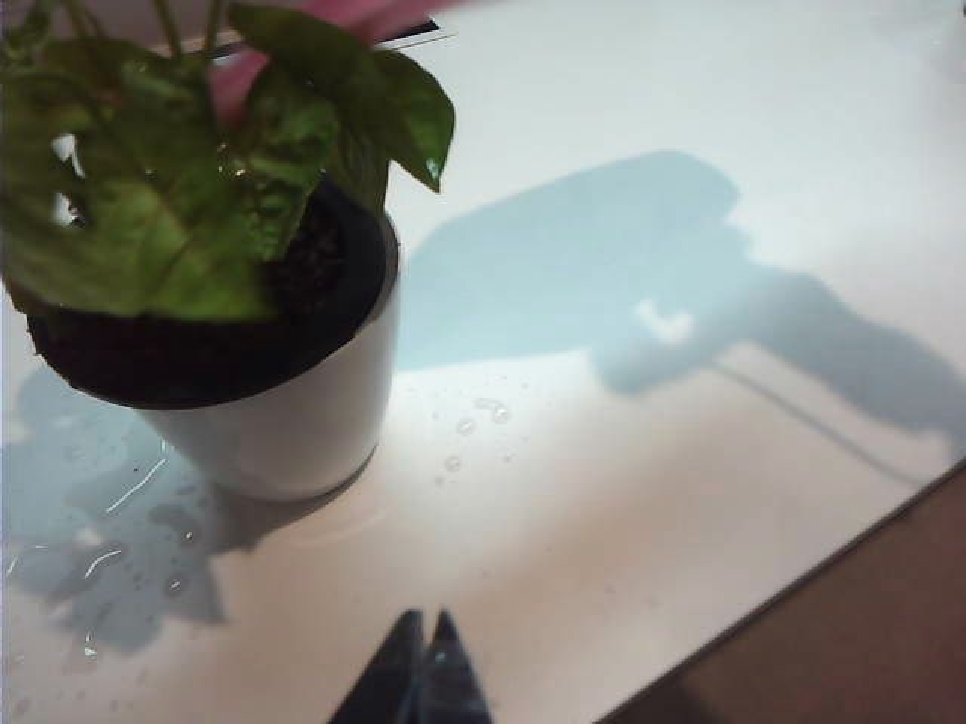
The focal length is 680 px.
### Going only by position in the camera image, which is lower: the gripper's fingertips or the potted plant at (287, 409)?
The gripper's fingertips are lower in the camera image.

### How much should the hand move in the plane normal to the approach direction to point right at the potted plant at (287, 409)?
You'd move 7.0 cm left and 6.0 cm down.

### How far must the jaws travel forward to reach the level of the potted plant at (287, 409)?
Approximately 15.0 cm.

